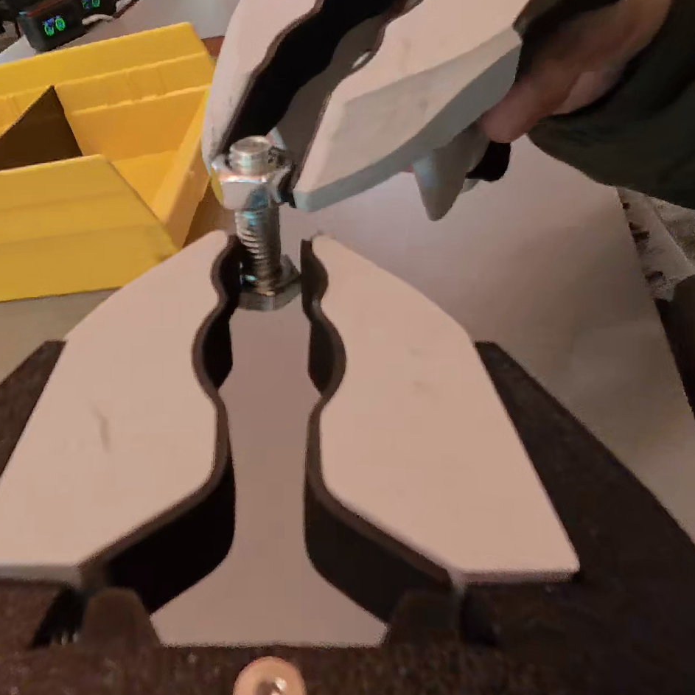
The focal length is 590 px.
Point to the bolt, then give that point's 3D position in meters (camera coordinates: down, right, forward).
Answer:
(259, 234), at (-0.025, -0.021, 0.128)

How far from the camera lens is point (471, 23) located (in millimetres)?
121

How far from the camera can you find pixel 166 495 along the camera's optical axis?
7.0 cm

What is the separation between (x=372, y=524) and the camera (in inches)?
2.77

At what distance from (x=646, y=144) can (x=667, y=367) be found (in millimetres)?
97

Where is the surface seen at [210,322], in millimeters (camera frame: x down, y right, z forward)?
(-4, -23, 95)

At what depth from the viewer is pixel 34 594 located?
0.195 ft

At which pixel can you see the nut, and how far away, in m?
(250, 177), 0.117 m

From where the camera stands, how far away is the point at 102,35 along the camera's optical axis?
772 mm

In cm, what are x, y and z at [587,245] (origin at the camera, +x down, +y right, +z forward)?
(-5.8, 12.7, 34.1)

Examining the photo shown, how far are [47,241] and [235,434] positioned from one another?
0.589 feet

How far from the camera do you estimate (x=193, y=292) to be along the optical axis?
0.332ft

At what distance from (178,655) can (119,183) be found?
30.2 cm

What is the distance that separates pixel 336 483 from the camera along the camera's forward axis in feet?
0.243

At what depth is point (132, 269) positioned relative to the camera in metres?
0.367
